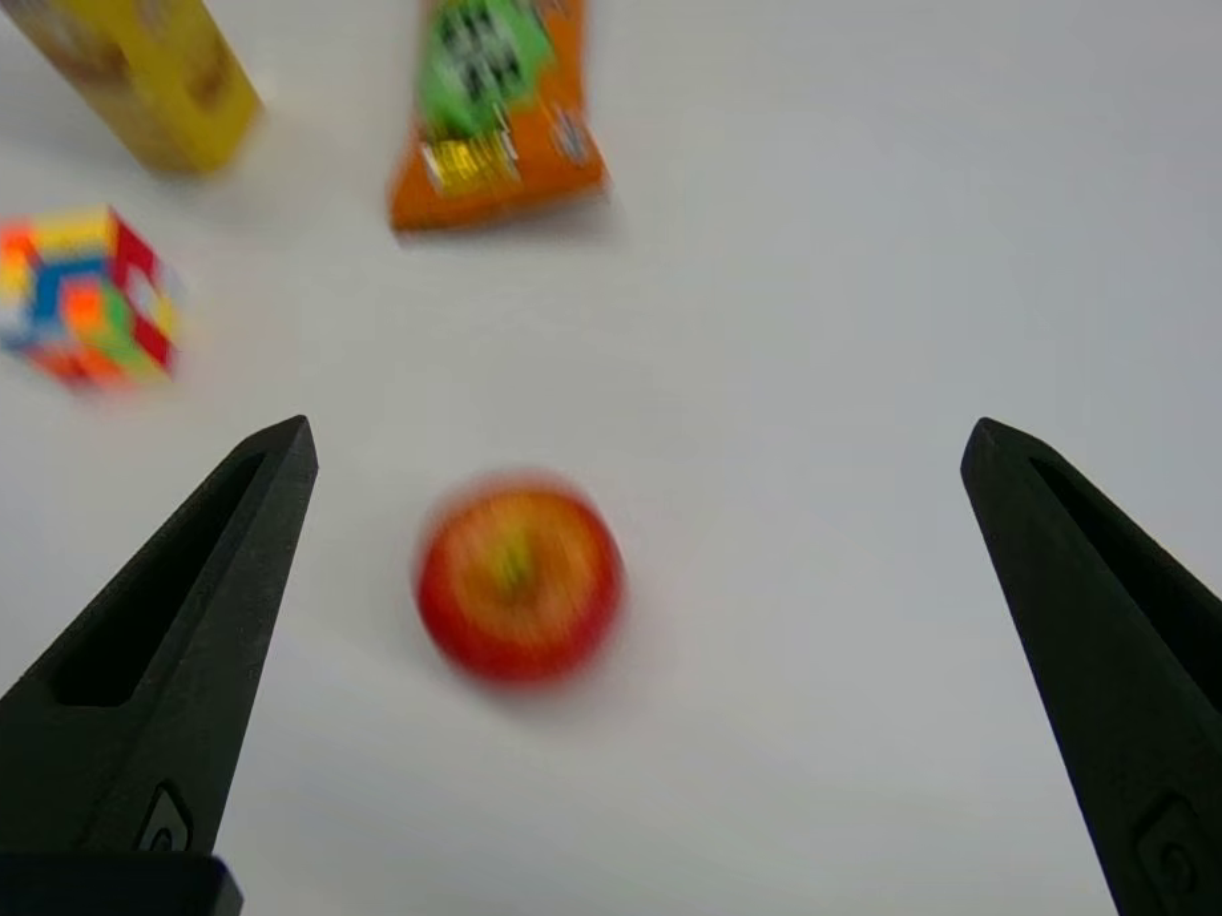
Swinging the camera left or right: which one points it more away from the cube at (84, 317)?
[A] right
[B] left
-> [A] right
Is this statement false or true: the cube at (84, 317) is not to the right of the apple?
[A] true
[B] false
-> [A] true
